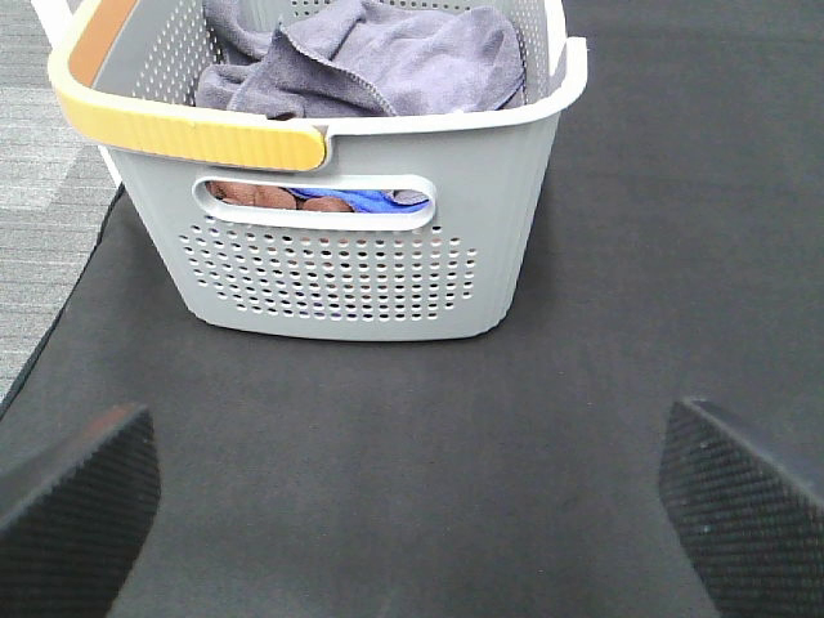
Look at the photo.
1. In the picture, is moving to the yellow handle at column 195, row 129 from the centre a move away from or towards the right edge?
Away from
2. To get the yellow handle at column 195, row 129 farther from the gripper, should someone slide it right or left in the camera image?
Left
